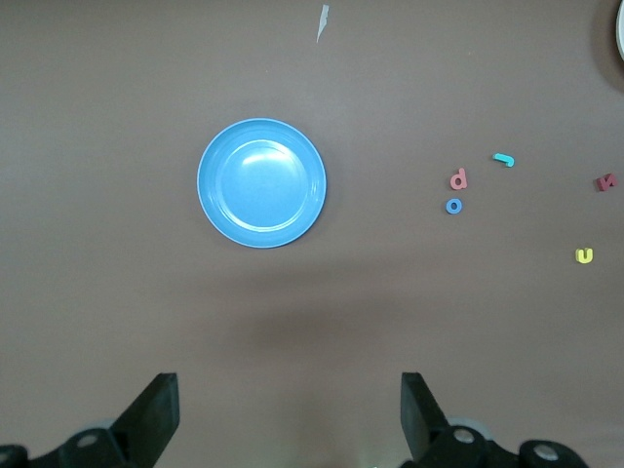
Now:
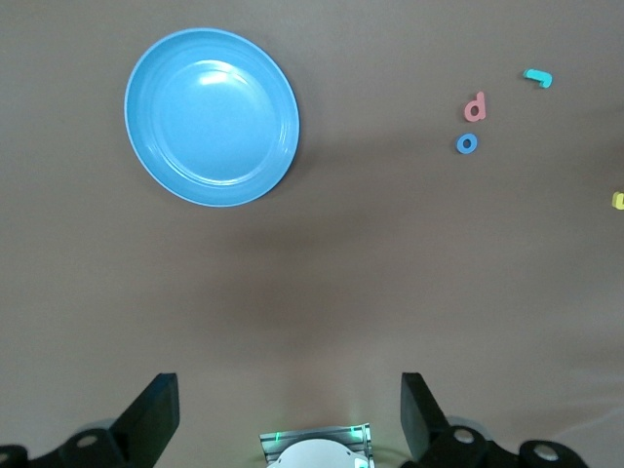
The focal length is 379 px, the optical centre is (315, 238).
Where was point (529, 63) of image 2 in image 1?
[496, 149]
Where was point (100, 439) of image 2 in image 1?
on the gripper
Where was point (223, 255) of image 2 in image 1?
[257, 291]
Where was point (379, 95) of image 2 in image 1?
[386, 168]
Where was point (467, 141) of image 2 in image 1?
[454, 204]
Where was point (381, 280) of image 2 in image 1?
[388, 319]
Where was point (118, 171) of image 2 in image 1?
[183, 217]
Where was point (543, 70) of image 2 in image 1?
[507, 154]
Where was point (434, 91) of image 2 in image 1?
[427, 167]
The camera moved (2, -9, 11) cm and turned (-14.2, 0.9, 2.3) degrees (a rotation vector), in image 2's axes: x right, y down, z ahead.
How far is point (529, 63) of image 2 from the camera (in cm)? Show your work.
Match in image 1: (496, 149)
Lens distortion: small
With the camera's turn undone = (496, 149) rotated by (14.2, -0.9, -2.3) degrees = (500, 34)
Parallax in x = 500 − 529 = -29 px
Pixels from centre = 500 − 315 = 185 px
Depth = (focal length × move right − pixels from centre × move ahead) ÷ parallax = (379 × 2 − 185 × 11) ÷ (-29) = (758 − 2035) ÷ (-29) = -1277 ÷ (-29) = 44.0 cm
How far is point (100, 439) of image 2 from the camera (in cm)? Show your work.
Match in image 1: it moves with the camera, so can't triangulate
Depth ≈ 10.4 cm
